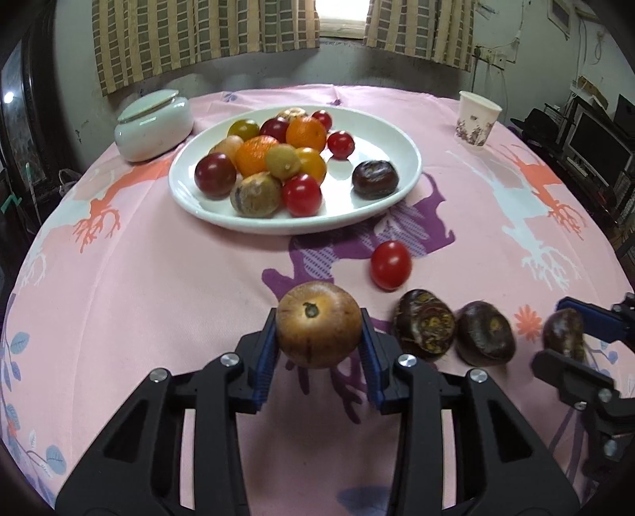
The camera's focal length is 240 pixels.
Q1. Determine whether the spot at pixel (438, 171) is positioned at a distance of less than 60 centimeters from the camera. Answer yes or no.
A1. Yes.

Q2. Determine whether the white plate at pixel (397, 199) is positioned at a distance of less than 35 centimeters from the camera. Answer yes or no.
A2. Yes.

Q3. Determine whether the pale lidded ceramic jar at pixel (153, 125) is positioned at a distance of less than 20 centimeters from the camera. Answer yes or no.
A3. No.

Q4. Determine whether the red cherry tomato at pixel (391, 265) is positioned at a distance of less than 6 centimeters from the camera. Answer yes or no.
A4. No.

